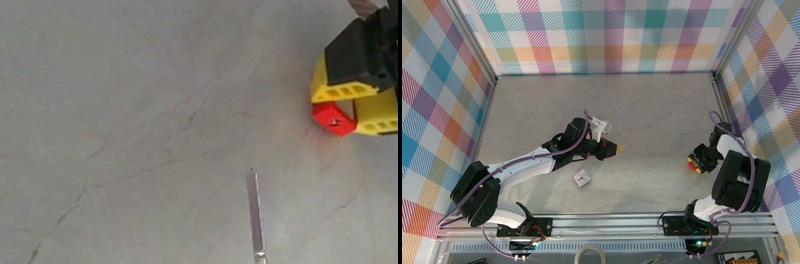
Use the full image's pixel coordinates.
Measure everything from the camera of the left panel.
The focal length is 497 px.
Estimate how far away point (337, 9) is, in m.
0.526
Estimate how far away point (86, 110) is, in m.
0.281
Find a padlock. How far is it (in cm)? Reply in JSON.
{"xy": [332, 120], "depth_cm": 41.0}
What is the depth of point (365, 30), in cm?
36.8
